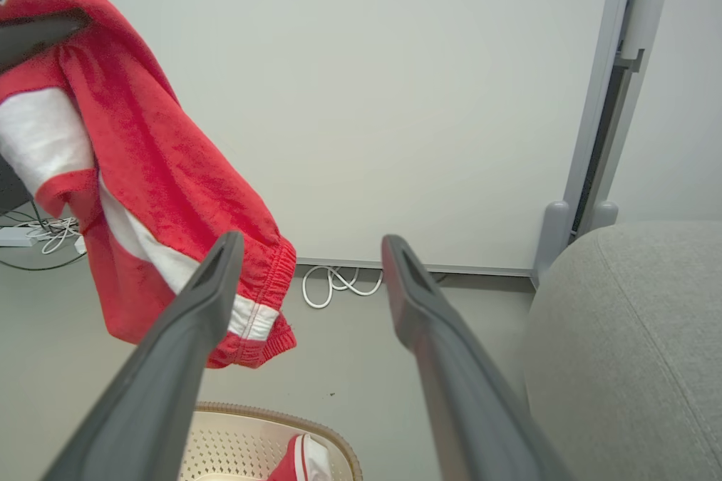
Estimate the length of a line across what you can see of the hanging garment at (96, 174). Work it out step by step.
Actual size ≈ 7.0 cm
Endpoints: (44, 209), (187, 114)
Apparent size = √((187 - 44)² + (209 - 114)²) = 172 px
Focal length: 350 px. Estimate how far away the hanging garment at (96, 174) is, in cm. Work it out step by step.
Depth = focal length × actual size / apparent size = 350 × 7.0 / 172 = 14.2 cm
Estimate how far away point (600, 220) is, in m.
0.623
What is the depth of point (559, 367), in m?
0.354
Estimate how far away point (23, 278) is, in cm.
104.5
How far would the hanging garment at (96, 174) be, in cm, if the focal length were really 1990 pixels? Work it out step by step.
Depth = focal length × actual size / apparent size = 1990 × 7.0 / 172 = 81.0 cm
